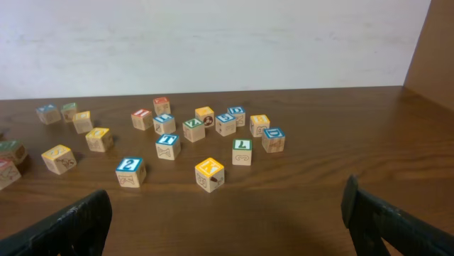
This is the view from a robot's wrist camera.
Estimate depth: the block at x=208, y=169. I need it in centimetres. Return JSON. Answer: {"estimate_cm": 31.3}
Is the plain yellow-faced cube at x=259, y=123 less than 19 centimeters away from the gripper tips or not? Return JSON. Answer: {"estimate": false}
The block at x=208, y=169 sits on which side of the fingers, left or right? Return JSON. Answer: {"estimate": "left"}
